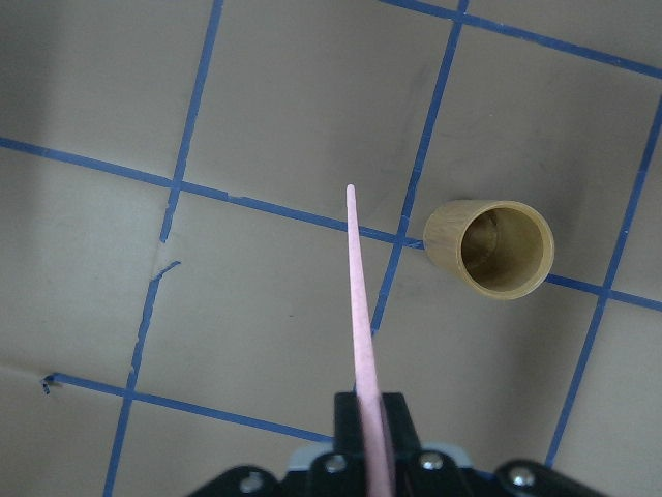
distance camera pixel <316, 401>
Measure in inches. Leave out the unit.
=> 21.2
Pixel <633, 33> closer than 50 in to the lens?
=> Yes.
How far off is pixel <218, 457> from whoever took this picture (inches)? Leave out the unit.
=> 21.4
